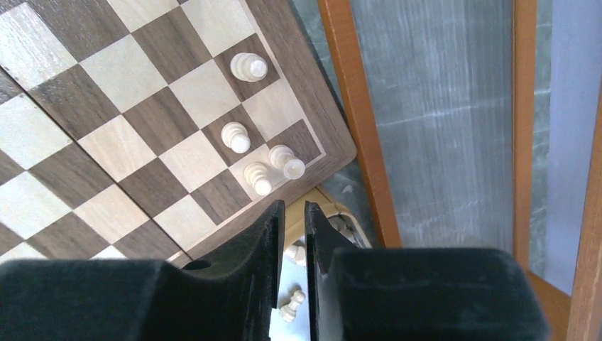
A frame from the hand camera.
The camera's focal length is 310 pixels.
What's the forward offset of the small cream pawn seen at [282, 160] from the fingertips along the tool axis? about 5.1 centimeters
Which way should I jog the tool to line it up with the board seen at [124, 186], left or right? left
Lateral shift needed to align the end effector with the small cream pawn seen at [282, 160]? 1.0 centimeters left
